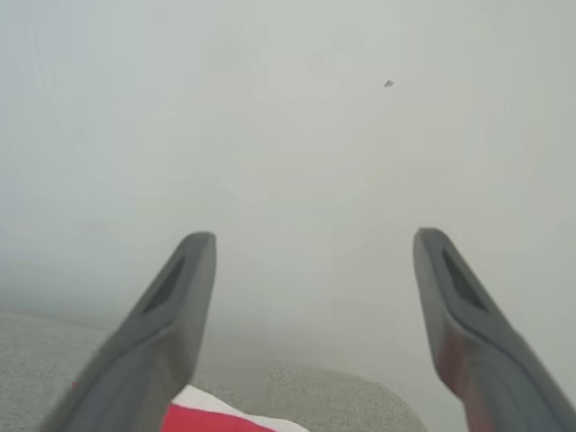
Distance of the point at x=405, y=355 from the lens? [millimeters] Depth: 530 millimeters.
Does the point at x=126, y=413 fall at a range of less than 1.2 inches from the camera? Nope.
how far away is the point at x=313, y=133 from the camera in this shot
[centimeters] 41.8 centimeters from the camera.
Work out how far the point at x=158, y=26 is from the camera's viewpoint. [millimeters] Looks like 382 millimeters.
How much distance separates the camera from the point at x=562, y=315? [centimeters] 50.7 centimeters, roughly.
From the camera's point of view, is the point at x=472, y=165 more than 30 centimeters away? Yep.
